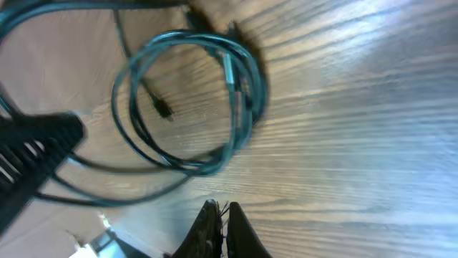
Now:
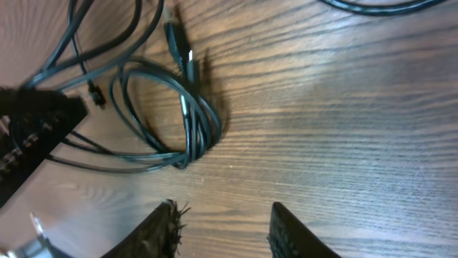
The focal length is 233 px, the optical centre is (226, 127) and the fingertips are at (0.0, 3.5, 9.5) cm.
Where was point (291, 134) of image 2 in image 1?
[340, 115]
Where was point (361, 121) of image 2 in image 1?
[425, 91]
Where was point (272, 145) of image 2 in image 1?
[319, 128]
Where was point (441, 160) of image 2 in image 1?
out of view
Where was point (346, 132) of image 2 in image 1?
[407, 106]
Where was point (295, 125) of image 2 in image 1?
[344, 104]
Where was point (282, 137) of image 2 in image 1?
[330, 119]
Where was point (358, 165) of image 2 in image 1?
[425, 141]
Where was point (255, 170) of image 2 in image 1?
[302, 157]
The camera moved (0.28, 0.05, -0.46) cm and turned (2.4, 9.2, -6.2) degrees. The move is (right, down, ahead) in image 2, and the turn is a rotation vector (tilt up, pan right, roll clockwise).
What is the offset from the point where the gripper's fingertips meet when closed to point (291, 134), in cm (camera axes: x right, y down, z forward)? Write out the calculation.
Match in image 1: (340, 115)
Lens distortion: small
Without the rotation = (340, 115) rotated by (-2.4, -9.2, 6.2) degrees = (297, 135)
Disparity in x = 297 - 291 = 6 px, too small to triangulate
Depth by eye: about 16.3 cm
Right of the camera = (x - centre x) * depth / focal length = (291 - 226) * 16.3 / 233 = 4.5 cm
Down from the camera = (y - centre y) * depth / focal length = (134 - 127) * 16.3 / 233 = 0.5 cm
From the fingertips = (right, down, depth) - fingertips = (4.5, 0.5, 16.3) - (0.0, 3.5, 9.5) = (4.5, -3.0, 6.8) cm
If I closed now, would that point be between the fingertips? no
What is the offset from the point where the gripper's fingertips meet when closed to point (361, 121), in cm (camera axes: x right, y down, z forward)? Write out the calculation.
Match in image 1: (425, 91)
Lens distortion: small
Without the rotation = (425, 91) rotated by (-2.4, -9.2, 6.2) degrees = (369, 122)
Disparity in x = 369 - 361 = 8 px, too small to triangulate
Depth by eye: about 13.7 cm
Right of the camera = (x - centre x) * depth / focal length = (361 - 226) * 13.7 / 233 = 7.9 cm
Down from the camera = (y - centre y) * depth / focal length = (121 - 127) * 13.7 / 233 = -0.4 cm
From the fingertips = (right, down, depth) - fingertips = (7.9, -0.4, 13.7) - (0.0, 3.5, 9.5) = (7.9, -3.9, 4.2) cm
If I closed now, would that point be between the fingertips? no
